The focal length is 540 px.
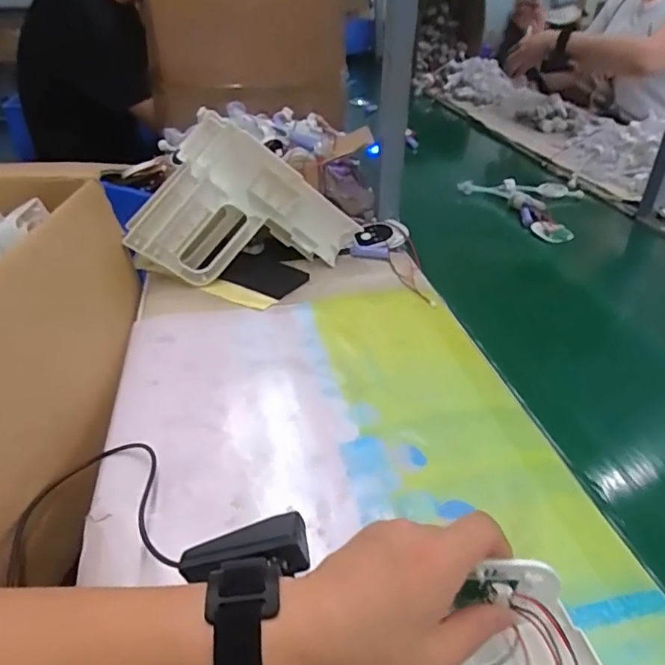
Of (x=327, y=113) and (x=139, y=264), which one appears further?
(x=327, y=113)

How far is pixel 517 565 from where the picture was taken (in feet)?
0.91

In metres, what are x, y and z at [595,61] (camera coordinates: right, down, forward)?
(0.579, -0.597, 1.184)

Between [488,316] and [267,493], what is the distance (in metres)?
1.61

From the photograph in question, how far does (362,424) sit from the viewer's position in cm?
45.3

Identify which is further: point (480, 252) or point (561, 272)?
point (480, 252)

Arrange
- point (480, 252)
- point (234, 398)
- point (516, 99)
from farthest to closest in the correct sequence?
point (480, 252)
point (516, 99)
point (234, 398)

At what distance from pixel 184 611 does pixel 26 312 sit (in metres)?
0.25

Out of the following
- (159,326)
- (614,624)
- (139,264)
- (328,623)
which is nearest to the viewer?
(328,623)

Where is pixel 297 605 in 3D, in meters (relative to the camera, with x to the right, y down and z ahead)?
(-0.017, 0.128, 0.251)

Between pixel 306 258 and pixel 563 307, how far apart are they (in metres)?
1.20

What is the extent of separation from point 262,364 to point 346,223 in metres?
0.24

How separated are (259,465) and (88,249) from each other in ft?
0.90

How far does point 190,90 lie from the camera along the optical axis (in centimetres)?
109.9

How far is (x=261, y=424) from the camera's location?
45.3cm

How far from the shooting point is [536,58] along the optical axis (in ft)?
3.95

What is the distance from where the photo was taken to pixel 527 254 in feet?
5.51

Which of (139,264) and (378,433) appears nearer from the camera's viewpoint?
(378,433)

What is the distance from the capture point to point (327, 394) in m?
0.48

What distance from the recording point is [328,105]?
105.5 cm

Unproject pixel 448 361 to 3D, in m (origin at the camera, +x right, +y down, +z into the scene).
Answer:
(0.112, 0.028, 0.517)

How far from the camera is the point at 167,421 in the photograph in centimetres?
45.8

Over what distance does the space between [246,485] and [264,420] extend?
2.57 inches
